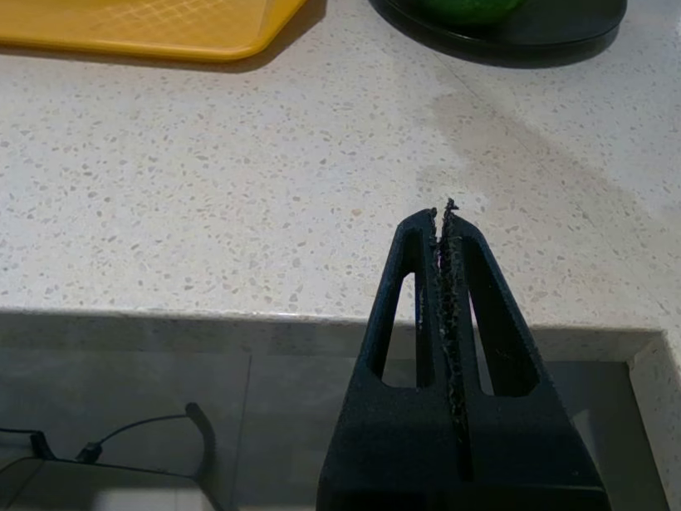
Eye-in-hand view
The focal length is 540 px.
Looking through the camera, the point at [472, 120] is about 31.6cm away.
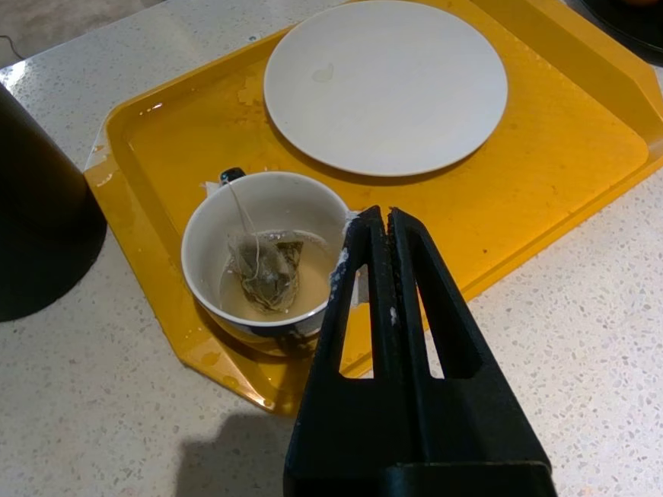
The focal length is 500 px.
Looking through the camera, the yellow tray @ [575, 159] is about 39.0cm away.
